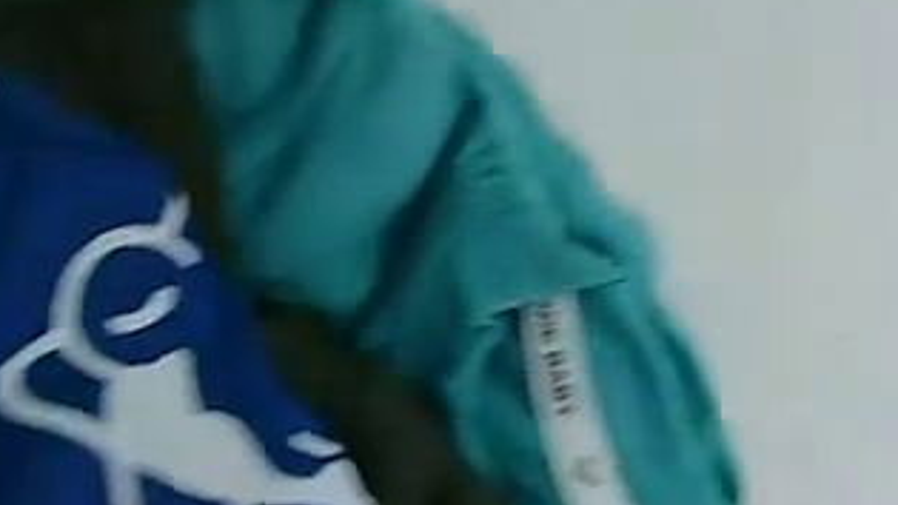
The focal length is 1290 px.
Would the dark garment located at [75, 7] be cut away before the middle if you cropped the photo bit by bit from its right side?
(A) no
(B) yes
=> A
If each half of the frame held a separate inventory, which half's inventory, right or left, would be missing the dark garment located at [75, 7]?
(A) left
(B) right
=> B
